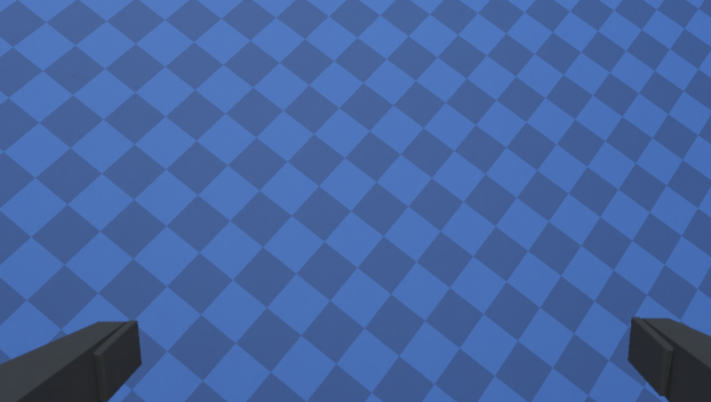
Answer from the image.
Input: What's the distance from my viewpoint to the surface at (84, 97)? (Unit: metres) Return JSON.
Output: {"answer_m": 0.212}
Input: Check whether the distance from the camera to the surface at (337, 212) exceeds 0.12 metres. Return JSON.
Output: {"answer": true}
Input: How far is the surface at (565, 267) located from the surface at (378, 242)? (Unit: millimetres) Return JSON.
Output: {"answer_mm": 67}
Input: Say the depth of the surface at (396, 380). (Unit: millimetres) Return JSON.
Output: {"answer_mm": 184}
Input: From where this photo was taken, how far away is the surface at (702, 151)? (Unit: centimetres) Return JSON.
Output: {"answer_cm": 22.2}
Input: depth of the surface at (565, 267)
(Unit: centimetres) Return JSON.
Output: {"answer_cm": 20.1}
